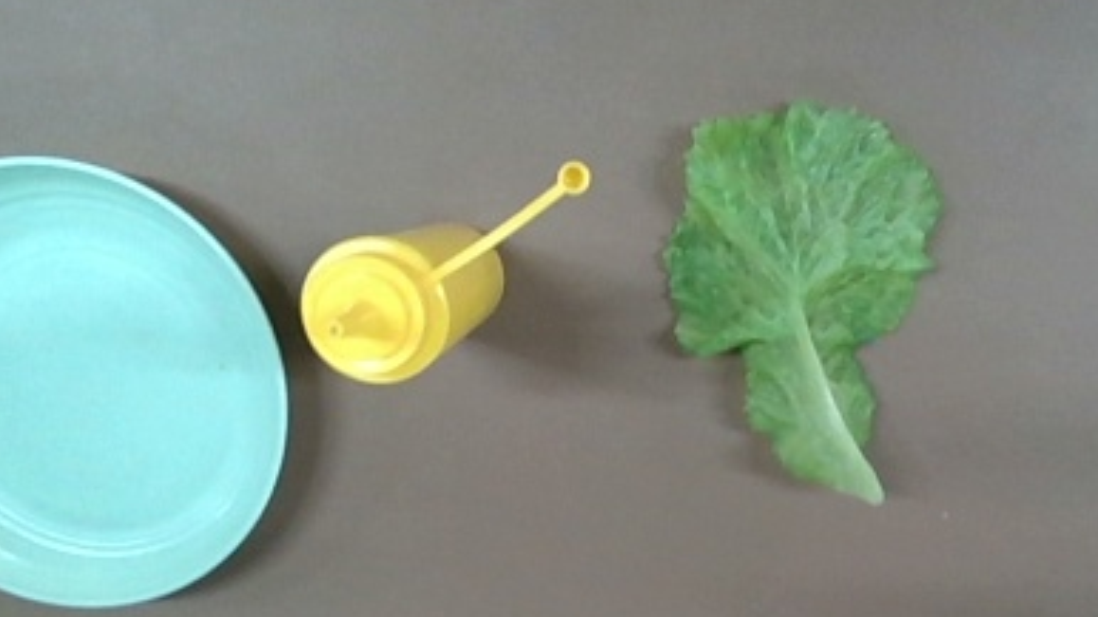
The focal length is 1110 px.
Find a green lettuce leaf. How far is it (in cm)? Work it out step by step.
Location: (795, 257)
Opposite edges: (762, 432), (830, 109)
Apparent size = sqrt((830 - 762)^2 + (432 - 109)^2) = 330 px
Physical size ≈ 13.9 cm
Distance from the camera = focal length * physical size / apparent size = 1110 * 13.9 / 330 = 46.8 cm
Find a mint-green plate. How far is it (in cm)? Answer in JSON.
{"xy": [61, 376], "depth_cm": 49.1}
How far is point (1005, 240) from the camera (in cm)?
47.9
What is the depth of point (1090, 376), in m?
0.493
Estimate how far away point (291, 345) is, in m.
0.494
